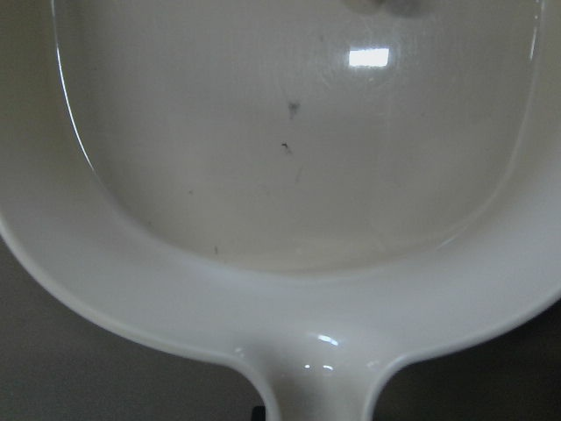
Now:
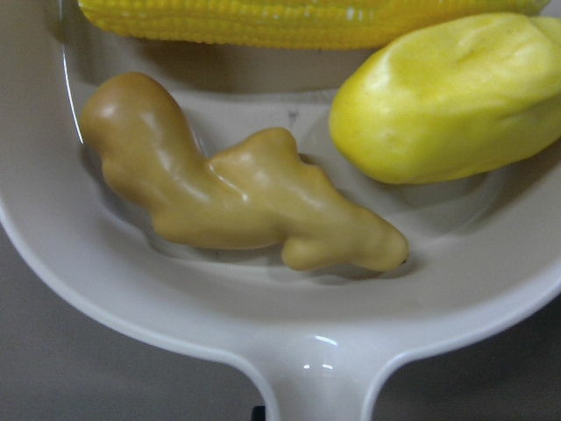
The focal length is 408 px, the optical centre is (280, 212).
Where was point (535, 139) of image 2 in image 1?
out of view
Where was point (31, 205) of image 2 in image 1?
out of view
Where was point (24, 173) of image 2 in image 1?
out of view
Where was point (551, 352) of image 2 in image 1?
out of view
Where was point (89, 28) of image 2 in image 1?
out of view
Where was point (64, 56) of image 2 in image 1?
out of view
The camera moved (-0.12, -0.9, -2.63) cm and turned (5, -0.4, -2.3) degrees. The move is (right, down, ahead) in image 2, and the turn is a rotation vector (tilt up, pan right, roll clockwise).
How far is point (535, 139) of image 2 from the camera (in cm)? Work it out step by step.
Match in image 1: out of view, so can't triangulate
Depth ≈ 15.0 cm
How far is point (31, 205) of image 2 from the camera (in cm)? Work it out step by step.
Match in image 1: out of view, so can't triangulate
Depth ≈ 14.3 cm
